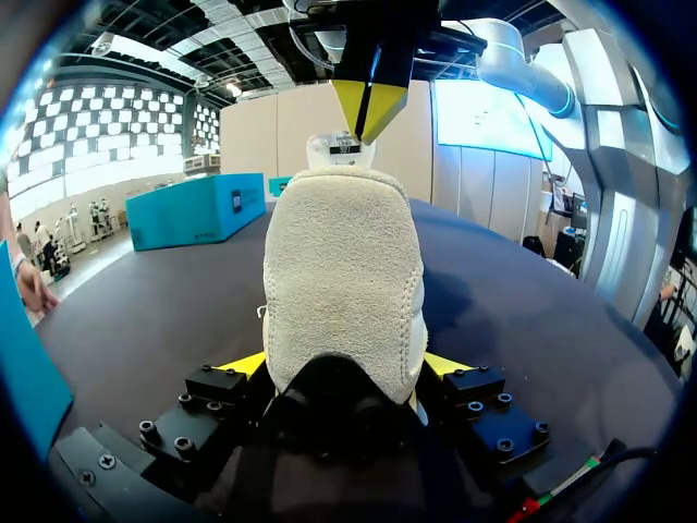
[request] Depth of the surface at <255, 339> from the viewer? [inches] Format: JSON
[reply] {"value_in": 6.8}
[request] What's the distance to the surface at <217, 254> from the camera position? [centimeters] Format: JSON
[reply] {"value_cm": 36.6}
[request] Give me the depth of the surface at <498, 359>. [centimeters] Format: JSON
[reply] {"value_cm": 13.9}
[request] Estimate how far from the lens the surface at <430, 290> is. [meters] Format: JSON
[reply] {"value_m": 0.244}
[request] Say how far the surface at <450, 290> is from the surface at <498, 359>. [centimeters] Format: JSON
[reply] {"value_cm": 11.2}
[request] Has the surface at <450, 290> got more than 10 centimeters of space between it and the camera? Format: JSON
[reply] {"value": true}
